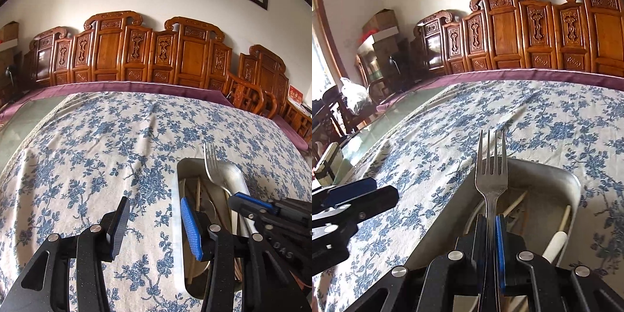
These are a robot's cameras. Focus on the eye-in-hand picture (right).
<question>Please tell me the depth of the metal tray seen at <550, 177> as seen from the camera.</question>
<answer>18.0 centimetres</answer>
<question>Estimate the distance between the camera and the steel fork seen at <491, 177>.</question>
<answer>14.8 centimetres</answer>
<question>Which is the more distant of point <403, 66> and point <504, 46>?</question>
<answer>Point <403, 66></answer>
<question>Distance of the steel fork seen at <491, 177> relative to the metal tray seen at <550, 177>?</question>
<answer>7.6 centimetres</answer>
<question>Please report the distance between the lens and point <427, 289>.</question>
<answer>5.4 centimetres</answer>
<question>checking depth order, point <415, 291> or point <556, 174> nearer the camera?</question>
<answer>Point <415, 291></answer>
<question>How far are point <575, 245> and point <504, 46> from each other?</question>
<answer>130.7 centimetres</answer>
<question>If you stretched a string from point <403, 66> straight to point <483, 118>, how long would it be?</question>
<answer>153.8 centimetres</answer>
